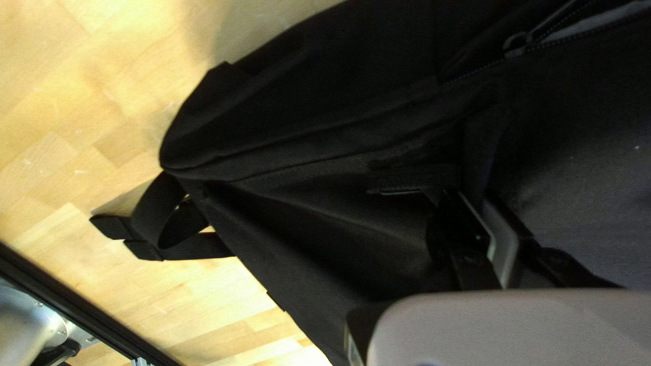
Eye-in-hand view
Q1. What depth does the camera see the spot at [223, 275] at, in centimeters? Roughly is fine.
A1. 40 centimeters

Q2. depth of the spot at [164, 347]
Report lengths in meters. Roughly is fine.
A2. 0.49 meters

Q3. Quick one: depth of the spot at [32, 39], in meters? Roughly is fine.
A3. 0.26 meters

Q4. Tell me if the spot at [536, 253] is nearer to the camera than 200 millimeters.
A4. yep

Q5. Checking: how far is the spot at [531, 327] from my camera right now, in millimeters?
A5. 72 millimeters

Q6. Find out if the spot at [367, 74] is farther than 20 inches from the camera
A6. nope

